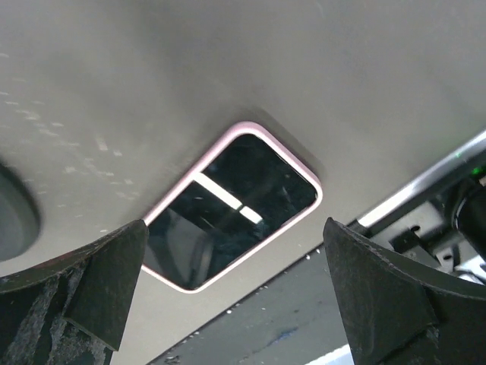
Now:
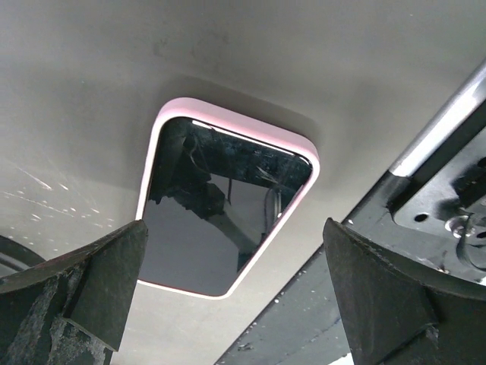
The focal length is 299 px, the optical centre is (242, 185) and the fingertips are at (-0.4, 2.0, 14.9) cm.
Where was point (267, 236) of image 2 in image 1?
[259, 244]
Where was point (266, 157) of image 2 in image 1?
[291, 181]
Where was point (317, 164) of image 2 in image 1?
[321, 196]
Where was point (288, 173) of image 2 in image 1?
[300, 197]
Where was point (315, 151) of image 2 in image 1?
[322, 187]
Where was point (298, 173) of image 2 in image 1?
[305, 199]
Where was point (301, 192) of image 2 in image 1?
[302, 213]
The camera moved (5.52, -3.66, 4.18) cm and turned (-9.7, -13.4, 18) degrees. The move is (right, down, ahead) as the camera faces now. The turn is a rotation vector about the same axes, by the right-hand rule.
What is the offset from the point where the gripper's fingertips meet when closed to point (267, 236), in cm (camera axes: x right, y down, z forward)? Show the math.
In image 1: (259, 244)
Lens distortion: small
Without the rotation = (259, 244) rotated by (9.7, 13.4, -18) degrees = (340, 175)
Parallax in x = 340 - 267 = 73 px
Pixels from centre = 340 - 242 = 98 px
Depth = (focal length · move right - pixels from centre · move ahead) / parallax = (299 · 5.52 - 98 · 4.18) / 73 = (1650.48 - 409.64) / 73 = 1240.84 / 73 = 17.0 cm
Right of the camera = (x - centre x) · depth / focal length = (267 - 242) · 17.0 / 299 = 1.4 cm
Down from the camera = (y - centre y) · depth / focal length = (236 - 185) · 17.0 / 299 = 2.9 cm
Offset = (right, down, depth) - fingertips = (1.4, 2.9, 17.0) - (-0.4, 2.0, 14.9) = (1.8, 0.9, 2.1) cm
Between the fingers? no
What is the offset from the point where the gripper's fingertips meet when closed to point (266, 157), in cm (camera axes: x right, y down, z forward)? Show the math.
In image 1: (291, 181)
Lens distortion: small
Without the rotation = (291, 181) rotated by (9.7, 13.4, -18) degrees = (356, 100)
Parallax in x = 356 - 266 = 90 px
Pixels from centre = 356 - 242 = 114 px
Depth = (focal length · move right - pixels from centre · move ahead) / parallax = (299 · 5.52 - 114 · 4.18) / 90 = (1650.48 - 476.52) / 90 = 1173.96 / 90 = 13.0 cm
Right of the camera = (x - centre x) · depth / focal length = (266 - 242) · 13.0 / 299 = 1.0 cm
Down from the camera = (y - centre y) · depth / focal length = (157 - 185) · 13.0 / 299 = -1.2 cm
Offset = (right, down, depth) - fingertips = (1.0, -1.2, 13.0) - (-0.4, 2.0, 14.9) = (1.4, -3.2, -1.9) cm
Between the fingers? no
